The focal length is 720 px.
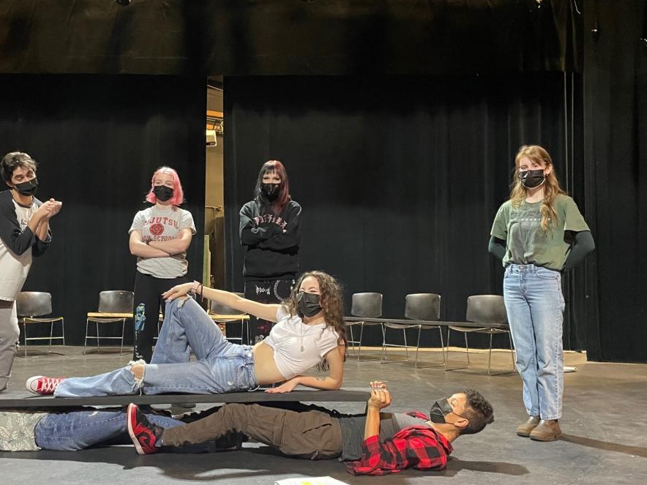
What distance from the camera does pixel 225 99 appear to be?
9375 mm

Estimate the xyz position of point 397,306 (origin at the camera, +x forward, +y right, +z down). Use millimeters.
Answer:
(9263, 946, 827)

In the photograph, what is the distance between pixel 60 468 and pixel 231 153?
6749 mm

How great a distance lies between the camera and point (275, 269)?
13.7ft

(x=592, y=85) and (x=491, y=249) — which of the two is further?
(x=592, y=85)

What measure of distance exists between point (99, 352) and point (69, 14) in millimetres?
4009

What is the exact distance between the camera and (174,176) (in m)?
4.11

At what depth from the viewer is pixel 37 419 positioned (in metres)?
3.18

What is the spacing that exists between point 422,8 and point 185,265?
5.86 m

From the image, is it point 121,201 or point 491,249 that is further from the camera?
point 121,201

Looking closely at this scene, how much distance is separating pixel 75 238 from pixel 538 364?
6913 millimetres

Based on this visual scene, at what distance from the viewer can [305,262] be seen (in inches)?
366

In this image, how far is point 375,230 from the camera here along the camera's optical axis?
30.6ft

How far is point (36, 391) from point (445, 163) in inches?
277

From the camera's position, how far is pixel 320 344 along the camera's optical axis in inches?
126

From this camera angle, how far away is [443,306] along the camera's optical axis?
30.3 ft

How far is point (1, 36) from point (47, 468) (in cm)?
705

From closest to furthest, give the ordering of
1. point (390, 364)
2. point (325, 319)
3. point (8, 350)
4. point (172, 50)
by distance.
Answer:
point (325, 319), point (8, 350), point (390, 364), point (172, 50)

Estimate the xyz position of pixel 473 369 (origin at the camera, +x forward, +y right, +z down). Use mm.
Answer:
(6906, 1427, 1214)

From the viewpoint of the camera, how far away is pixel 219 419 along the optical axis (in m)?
3.05

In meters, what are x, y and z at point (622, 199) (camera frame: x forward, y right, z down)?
(7.59, 3.04, -0.43)

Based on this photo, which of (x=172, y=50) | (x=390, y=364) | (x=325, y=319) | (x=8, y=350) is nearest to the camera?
(x=325, y=319)

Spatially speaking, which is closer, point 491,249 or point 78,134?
point 491,249
